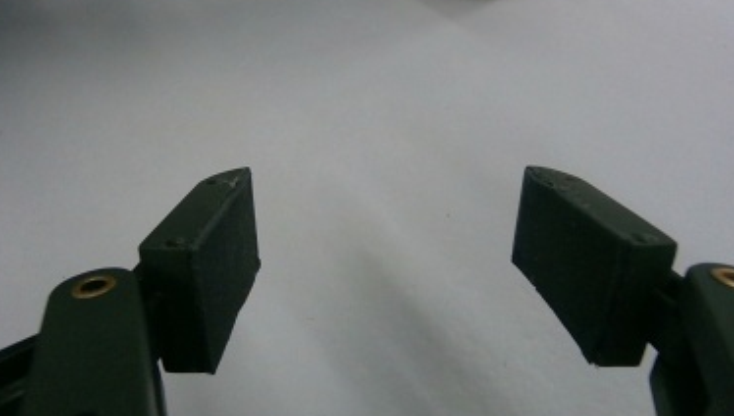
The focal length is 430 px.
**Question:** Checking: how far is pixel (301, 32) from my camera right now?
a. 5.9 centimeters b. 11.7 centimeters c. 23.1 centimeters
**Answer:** c

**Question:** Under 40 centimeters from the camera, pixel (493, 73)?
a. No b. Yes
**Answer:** b

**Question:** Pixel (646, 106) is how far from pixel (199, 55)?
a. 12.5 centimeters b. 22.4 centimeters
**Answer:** b

